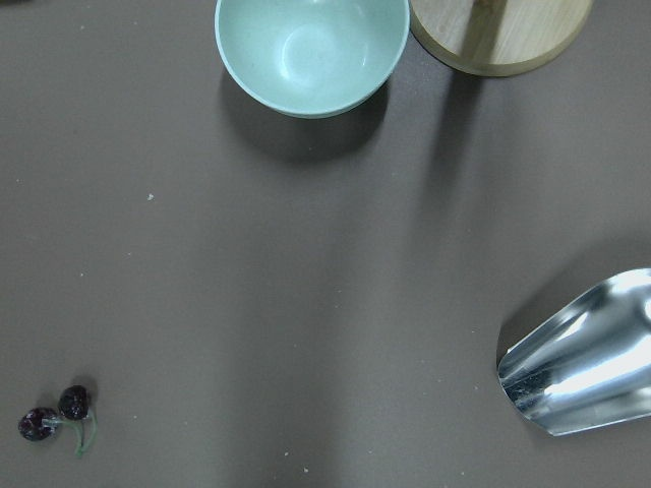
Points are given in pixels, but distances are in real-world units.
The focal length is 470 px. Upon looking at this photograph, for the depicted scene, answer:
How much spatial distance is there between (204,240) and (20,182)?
0.540ft

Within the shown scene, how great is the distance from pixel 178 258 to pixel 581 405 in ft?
1.06

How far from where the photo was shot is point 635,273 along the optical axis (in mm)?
338

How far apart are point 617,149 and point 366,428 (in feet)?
0.95

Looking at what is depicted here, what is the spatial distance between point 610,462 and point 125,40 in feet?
1.67

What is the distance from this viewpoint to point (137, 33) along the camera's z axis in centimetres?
39.3

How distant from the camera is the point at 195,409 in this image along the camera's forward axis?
1.210 feet

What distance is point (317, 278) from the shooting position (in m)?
0.37

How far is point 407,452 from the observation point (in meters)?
0.36

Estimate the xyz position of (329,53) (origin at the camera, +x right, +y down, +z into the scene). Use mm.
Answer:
(2, -151, 375)

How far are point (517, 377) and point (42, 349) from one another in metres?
0.37

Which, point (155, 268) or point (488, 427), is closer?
point (488, 427)

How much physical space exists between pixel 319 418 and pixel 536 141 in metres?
0.27

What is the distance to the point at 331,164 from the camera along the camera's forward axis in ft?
1.23

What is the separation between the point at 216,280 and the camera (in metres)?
0.38

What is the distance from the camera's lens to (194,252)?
1.238 feet

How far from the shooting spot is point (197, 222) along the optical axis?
0.38 metres

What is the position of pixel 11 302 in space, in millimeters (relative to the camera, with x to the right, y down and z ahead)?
(-258, 49, 384)

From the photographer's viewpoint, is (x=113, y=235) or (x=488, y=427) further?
(x=113, y=235)

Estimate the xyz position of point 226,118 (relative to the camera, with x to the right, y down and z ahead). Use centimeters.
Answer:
(-8.2, -10.1, 38.4)
